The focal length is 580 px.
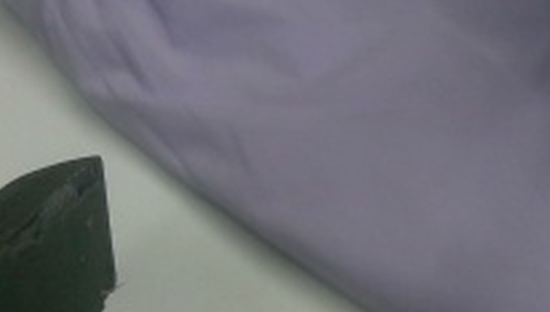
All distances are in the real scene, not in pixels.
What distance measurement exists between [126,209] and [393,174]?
3.97 inches

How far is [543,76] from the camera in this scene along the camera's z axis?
10.45 inches

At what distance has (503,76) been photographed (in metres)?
0.27

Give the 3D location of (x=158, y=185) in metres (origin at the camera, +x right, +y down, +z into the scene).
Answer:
(-0.042, 0.011, 0.221)

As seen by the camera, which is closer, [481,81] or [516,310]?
[516,310]

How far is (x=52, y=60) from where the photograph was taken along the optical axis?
0.862ft

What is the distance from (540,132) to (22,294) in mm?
228

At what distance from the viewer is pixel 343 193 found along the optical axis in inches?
8.61

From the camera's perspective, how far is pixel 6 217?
7.0 centimetres

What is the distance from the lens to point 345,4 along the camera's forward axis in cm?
28.8

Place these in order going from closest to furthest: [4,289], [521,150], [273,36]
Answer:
[4,289] → [521,150] → [273,36]

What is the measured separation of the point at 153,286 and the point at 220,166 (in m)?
0.05

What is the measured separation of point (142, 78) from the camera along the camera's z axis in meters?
0.24

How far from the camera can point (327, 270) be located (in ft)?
0.65

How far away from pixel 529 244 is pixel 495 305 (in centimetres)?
3.1

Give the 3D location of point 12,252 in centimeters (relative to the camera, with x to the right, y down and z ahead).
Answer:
(-2.8, 1.1, 6.6)

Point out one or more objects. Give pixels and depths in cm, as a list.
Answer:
- trousers (409, 110): 24.9 cm

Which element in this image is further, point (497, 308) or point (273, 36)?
point (273, 36)
